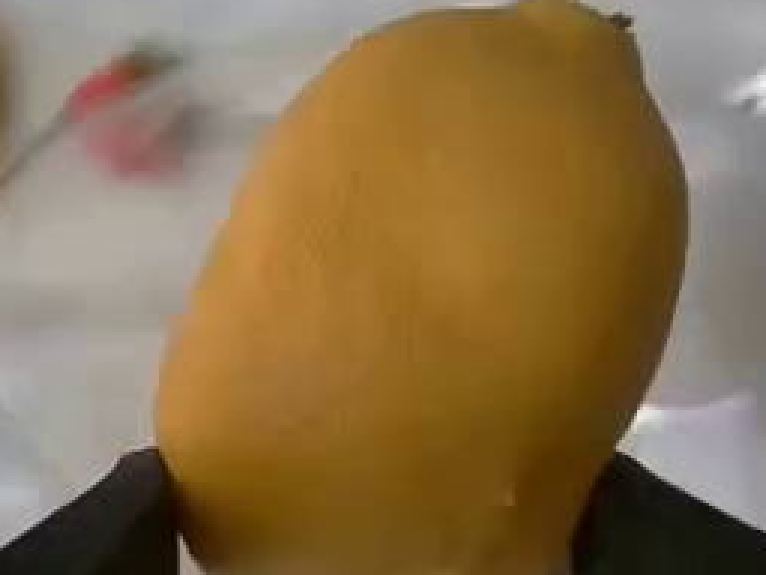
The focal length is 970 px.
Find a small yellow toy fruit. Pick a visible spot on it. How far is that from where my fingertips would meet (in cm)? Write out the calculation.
Where the fingertips would meet: pixel (378, 505), depth ≈ 11.0 cm
Small yellow toy fruit: pixel (414, 354), depth ≈ 8.1 cm
Forward = object depth - fingertip depth = 8.1 - 11.0 = -2.9 cm
Right of the fingertips ≈ 0.0 cm
Down from the fingertips ≈ -1.7 cm
Distance = √(forward² + right² + down²) = √((-2.9)² + 0.0² + (-1.7)²) = 3.4 cm
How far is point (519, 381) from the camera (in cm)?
8.0
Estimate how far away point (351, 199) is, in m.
0.085
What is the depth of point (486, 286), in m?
0.079
